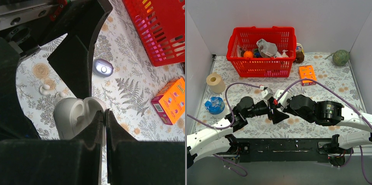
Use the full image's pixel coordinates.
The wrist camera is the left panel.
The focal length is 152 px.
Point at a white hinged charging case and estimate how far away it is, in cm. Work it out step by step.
Position in the image: (73, 115)
Edge pixels: (56, 127), (93, 97)
Apparent size = √((93 − 56)² + (127 − 97)²) = 48 px
Physical size ≈ 4.4 cm
Depth = focal length × physical size / apparent size = 152 × 4.4 / 48 = 13.9 cm
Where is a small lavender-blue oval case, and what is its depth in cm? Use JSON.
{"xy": [103, 68], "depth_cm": 43.0}
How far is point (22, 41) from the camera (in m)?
0.127
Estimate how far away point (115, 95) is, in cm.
47.1
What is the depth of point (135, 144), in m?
0.034
